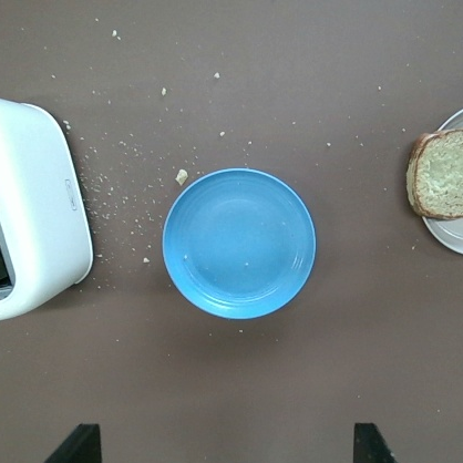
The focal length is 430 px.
To point directly at the plate at column 238, row 227, which way does the arm need to shift in the wrist camera view, upward or downward? Reply in plain English.
Answer: Needs to go up.
remaining TCP advance to the plate at column 238, row 227? Reply in plain English.
Answer: 41.5 centimeters forward.
